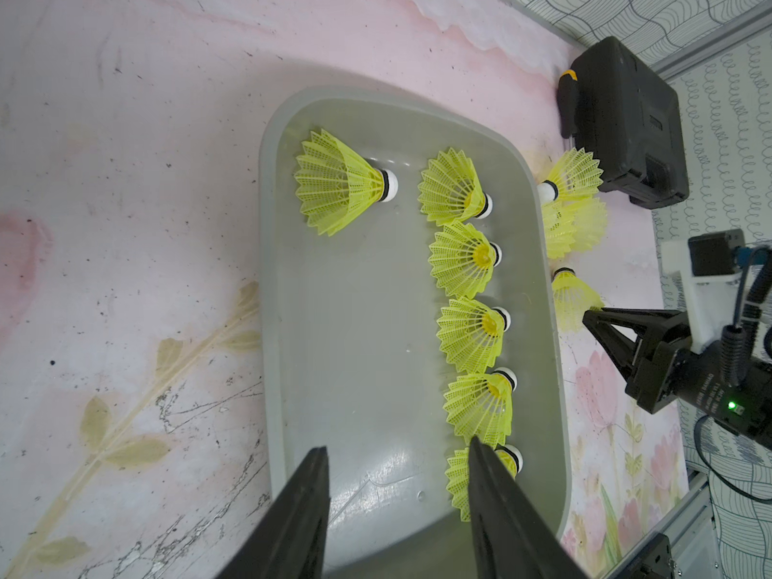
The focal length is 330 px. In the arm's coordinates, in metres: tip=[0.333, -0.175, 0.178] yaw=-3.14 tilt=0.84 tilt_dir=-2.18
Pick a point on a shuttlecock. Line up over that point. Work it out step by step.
Shuttlecock: pixel (340, 184)
Spot straight below the gripper: (277, 397)
Gap right in the image: about 0.022 m
Gap up in the image: about 0.136 m
Image right, in the arm's axes = (cos(yaw), sin(yaw)) = (cos(-3.14), sin(-3.14)) = (-1.000, -0.002)
Image up, in the arm's axes = (-sin(yaw), cos(yaw)) = (0.002, -1.000)
Move = gap right * image right + gap up * image up = 0.022 * (-1.000, -0.002) + 0.136 * (0.002, -1.000) = (-0.022, -0.136) m
New position = tip + move = (0.333, -0.175) + (-0.022, -0.136) = (0.311, -0.311) m
Length of the move = sqrt((-0.022)^2 + (-0.136)^2) = 0.138 m
Lined up to begin with (within 0.02 m)? 0.138 >= 0.02, so no
